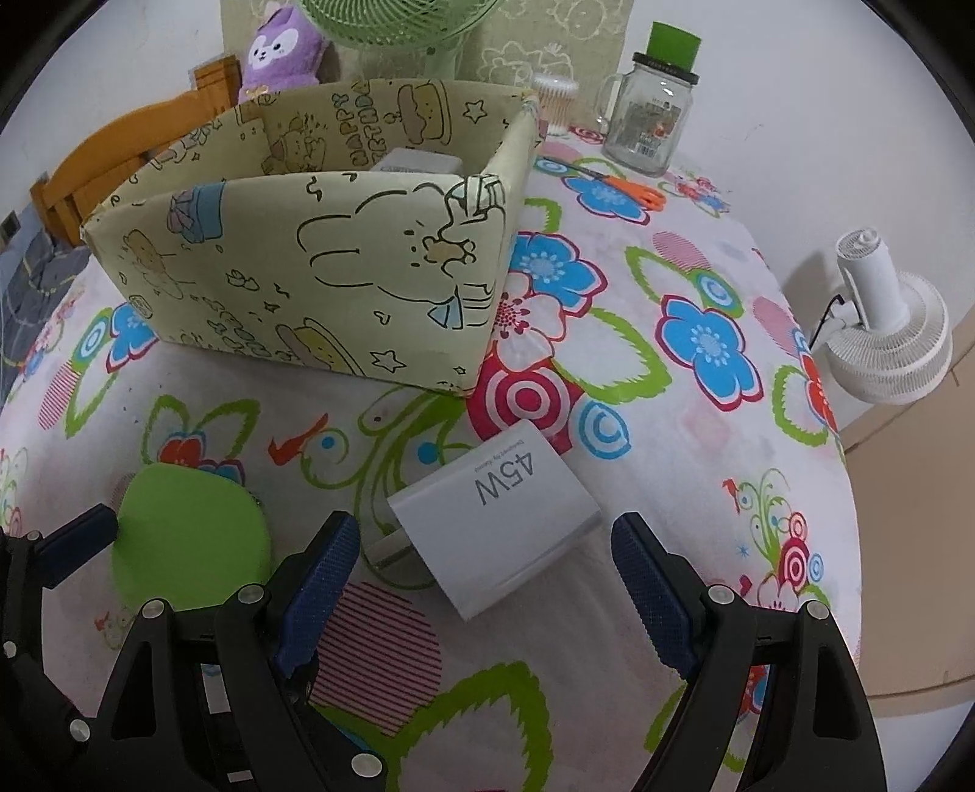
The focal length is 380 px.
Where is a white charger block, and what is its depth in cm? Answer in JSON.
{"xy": [499, 512], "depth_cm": 11.3}
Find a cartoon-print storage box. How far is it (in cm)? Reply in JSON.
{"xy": [259, 237], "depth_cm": 8.9}
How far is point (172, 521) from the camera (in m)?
0.113
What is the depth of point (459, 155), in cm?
18.6
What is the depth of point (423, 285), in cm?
10.5
